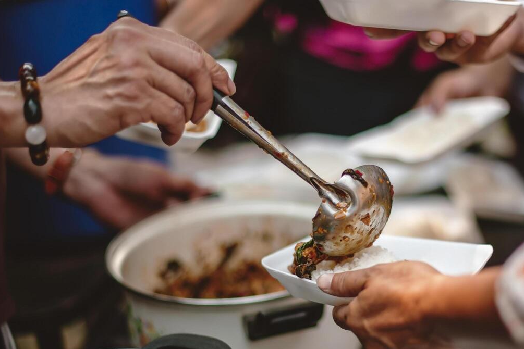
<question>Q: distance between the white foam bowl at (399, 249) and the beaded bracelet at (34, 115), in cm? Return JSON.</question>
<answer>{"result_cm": 34.4}</answer>
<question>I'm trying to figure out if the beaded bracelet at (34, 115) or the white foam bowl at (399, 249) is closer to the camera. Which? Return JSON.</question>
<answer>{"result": "beaded bracelet"}</answer>
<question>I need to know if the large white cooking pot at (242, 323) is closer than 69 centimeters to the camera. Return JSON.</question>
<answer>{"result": false}</answer>
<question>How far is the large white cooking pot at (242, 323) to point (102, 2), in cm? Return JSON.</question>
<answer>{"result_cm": 52.1}</answer>
